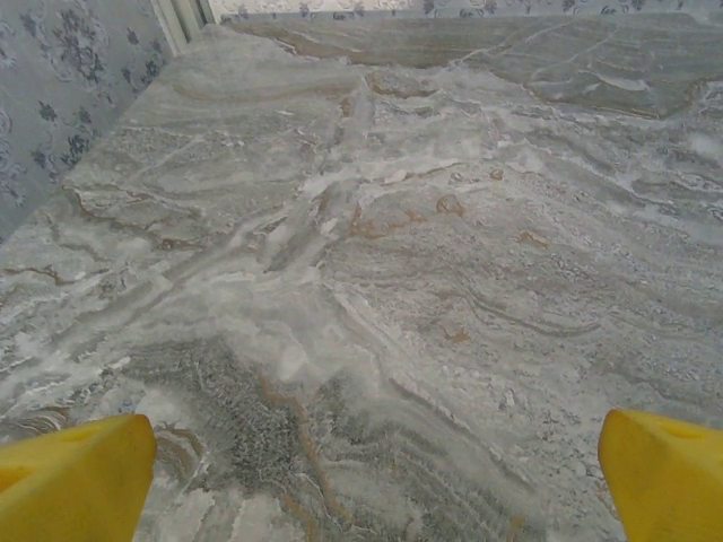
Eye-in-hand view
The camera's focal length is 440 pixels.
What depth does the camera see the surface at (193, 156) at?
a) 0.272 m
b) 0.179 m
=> a
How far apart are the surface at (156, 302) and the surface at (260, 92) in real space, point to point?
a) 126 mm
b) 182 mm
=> b
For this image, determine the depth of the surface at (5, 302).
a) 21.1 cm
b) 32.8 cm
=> a
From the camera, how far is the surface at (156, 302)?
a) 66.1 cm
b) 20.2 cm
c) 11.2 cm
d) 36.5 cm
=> b
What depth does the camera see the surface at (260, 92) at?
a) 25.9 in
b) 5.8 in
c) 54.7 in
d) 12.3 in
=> d
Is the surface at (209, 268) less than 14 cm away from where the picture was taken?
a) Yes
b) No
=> b
